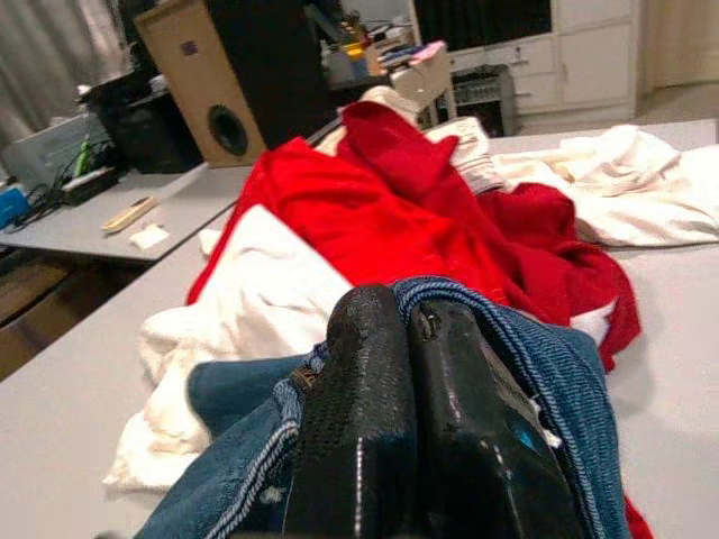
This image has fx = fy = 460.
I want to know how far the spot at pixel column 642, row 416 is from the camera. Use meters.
0.298 m.
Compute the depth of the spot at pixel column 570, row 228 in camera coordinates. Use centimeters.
40.8 cm.
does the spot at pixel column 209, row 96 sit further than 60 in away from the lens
No.
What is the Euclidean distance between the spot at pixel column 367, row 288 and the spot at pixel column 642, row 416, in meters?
0.292 m.
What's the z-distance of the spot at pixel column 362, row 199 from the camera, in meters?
0.398 m.
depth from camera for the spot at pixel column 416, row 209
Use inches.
14.9 in.
